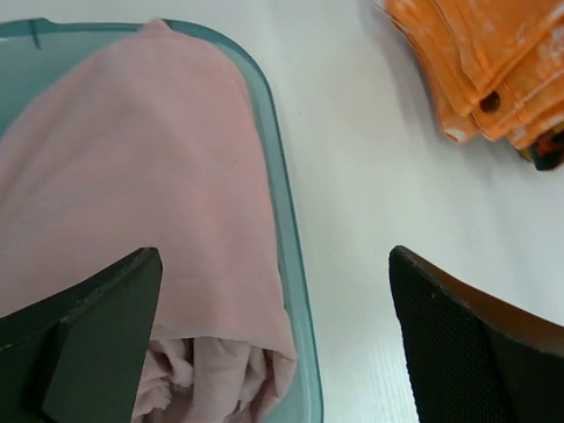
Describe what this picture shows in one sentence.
Two dark gripper fingers hover over a white surface with a teal tray holding pink cloth on the left and a patterned orange cloth at the upper right.
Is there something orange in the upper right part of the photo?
Yes, there is something orange in the upper right.
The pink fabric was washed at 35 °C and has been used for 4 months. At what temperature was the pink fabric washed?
35 °C
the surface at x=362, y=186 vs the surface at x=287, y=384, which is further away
surface at x=362, y=186
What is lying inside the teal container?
A pink cloth
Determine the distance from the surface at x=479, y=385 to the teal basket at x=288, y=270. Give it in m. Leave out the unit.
0.244
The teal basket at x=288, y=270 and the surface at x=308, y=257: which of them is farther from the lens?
surface at x=308, y=257
